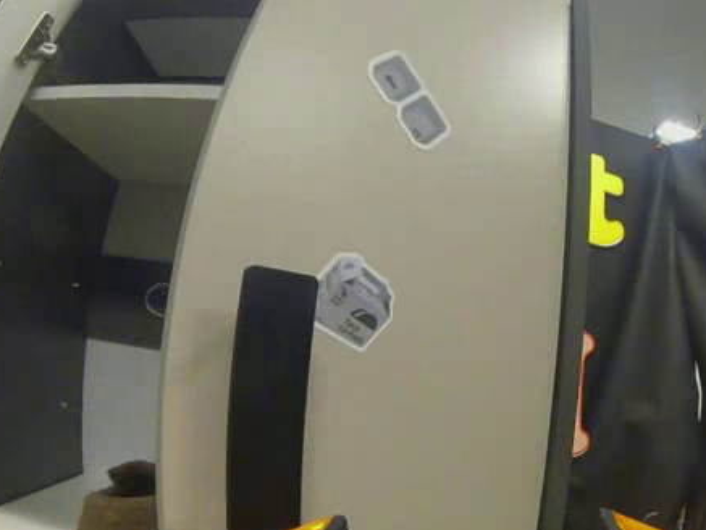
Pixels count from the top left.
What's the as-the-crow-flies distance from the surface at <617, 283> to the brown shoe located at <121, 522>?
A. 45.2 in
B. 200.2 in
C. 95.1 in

A. 45.2 in

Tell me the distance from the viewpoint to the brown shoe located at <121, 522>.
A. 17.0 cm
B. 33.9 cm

B. 33.9 cm

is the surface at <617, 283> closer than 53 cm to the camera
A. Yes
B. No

B. No

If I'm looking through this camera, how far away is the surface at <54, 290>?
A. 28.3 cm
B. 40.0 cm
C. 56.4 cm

C. 56.4 cm

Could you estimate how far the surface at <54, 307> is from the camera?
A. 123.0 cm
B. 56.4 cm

B. 56.4 cm

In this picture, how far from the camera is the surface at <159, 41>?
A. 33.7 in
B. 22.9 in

B. 22.9 in

